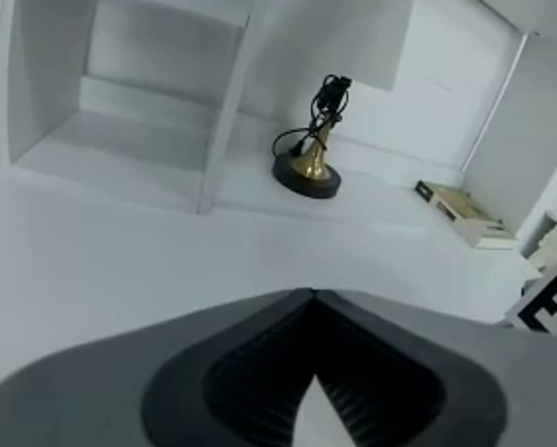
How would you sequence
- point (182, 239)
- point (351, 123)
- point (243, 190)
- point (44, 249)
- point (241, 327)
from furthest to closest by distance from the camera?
point (351, 123) > point (243, 190) > point (182, 239) > point (44, 249) > point (241, 327)

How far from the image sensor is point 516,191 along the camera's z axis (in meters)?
0.60

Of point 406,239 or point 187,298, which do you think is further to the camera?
point 406,239

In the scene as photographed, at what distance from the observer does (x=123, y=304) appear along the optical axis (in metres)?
0.26

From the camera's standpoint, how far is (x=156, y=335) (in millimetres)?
80

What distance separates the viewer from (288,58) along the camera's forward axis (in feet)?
1.65

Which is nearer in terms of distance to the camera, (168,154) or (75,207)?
(75,207)

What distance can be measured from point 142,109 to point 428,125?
25.35 inches

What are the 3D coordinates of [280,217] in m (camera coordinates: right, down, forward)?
(0.003, -0.008, 0.453)

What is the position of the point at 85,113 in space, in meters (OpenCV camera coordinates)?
(-0.358, -0.182, 0.472)

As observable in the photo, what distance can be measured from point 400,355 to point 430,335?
0.038 ft

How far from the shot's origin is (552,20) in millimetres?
362

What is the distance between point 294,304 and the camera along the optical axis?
10.7cm

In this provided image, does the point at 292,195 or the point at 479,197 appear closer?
the point at 292,195

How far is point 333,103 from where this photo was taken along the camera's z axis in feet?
1.49

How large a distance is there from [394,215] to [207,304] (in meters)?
0.40

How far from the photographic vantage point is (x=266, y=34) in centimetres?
46.8

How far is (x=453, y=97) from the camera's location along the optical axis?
0.61 meters

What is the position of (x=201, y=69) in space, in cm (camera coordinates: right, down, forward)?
(-14.9, -27.7, 49.4)

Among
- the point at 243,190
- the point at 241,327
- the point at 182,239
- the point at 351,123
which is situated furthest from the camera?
the point at 351,123

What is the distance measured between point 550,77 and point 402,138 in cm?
40.4

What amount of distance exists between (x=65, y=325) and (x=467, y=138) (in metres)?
0.89

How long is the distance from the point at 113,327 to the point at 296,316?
21.1 centimetres
